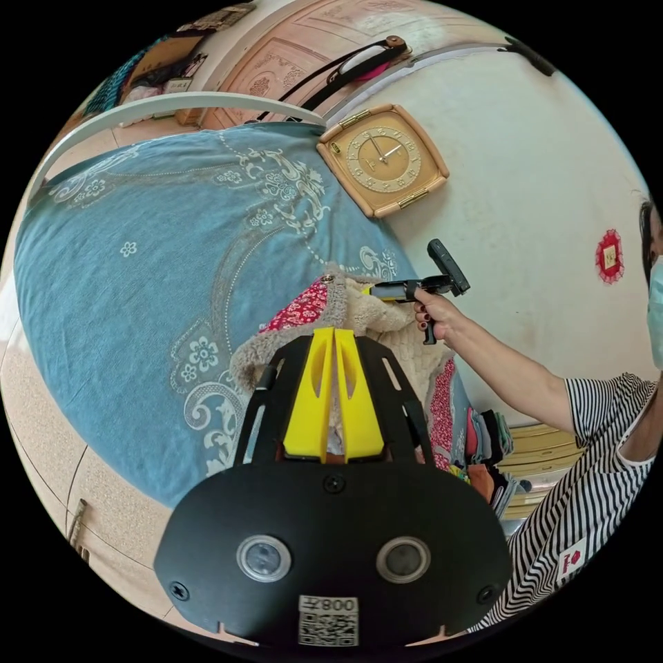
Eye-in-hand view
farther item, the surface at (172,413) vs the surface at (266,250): the surface at (266,250)
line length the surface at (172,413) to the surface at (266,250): 31.5 centimeters
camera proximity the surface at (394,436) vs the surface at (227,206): the surface at (394,436)
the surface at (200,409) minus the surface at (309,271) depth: -18.9 centimeters
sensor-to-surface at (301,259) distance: 39.5 centimeters
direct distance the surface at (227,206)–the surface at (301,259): 19.1 centimeters
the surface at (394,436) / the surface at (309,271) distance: 39.0 centimeters
